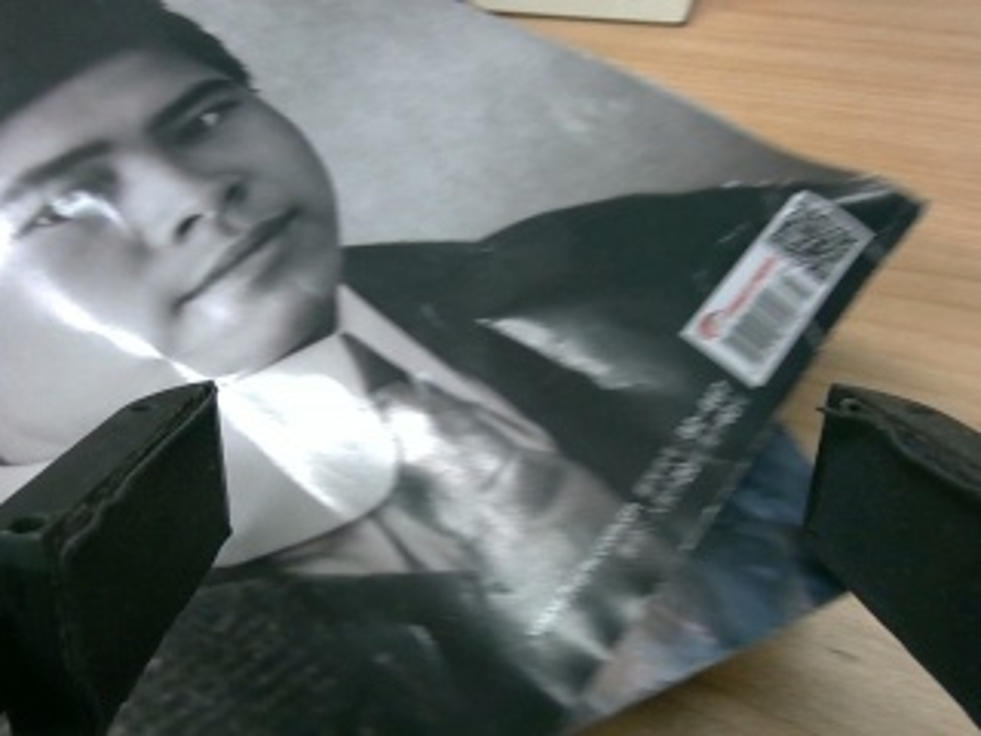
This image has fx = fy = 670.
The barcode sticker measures 14 mm across.
